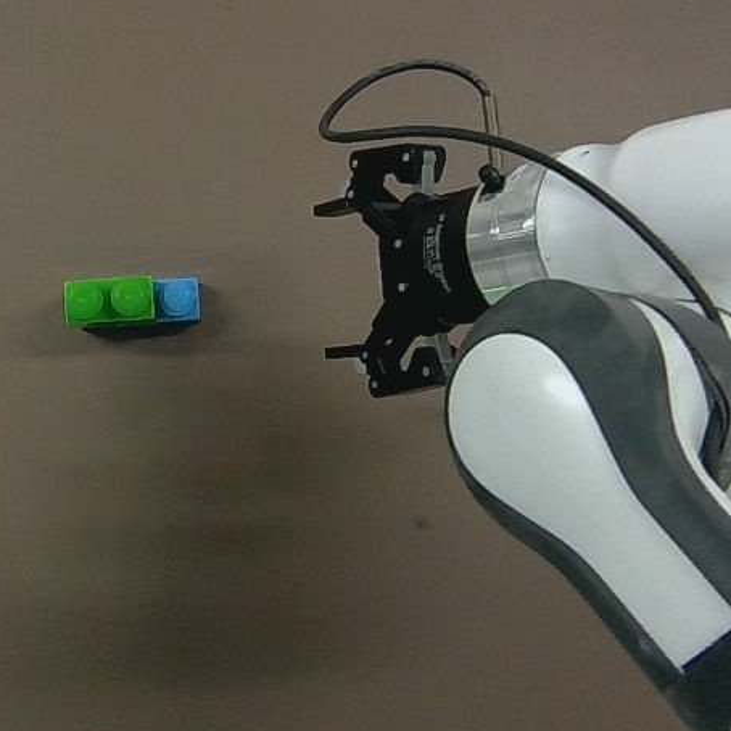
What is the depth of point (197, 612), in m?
0.825
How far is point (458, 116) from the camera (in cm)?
87.3
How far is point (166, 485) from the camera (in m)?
0.839
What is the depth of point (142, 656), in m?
0.821
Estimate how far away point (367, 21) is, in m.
0.879
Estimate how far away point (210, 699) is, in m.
0.817
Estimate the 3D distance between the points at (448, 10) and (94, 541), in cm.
49.9
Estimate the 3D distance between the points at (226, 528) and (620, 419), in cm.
49.0
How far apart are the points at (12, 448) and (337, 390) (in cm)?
25.2
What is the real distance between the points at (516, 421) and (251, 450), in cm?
44.7
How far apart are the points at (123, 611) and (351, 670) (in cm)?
17.6
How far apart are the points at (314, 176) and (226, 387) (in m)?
0.178
